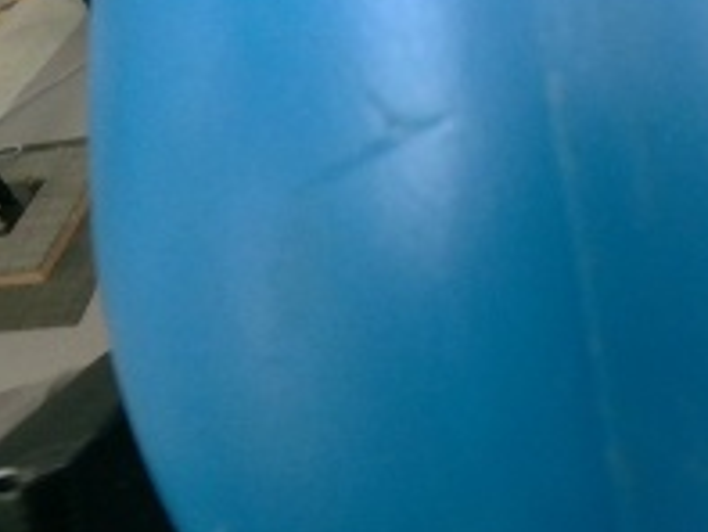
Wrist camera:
Query: camera to point column 44, row 34 distance pls
Report lengths in inches.
Result: around 93.1 in
Query: Tell me how much more distant point column 26, row 336 is than point column 23, row 472. Report lengths in inches.
Result: around 52.0 in
Query: quick check: point column 163, row 113 or point column 12, row 138 closer to cam?
Result: point column 163, row 113
Query: the depth at point column 364, row 264? Report lengths in inches.
Result: around 1.7 in
Query: How far off is point column 364, row 264 from point column 26, row 336? Report lengths in inches.
Result: around 57.1 in
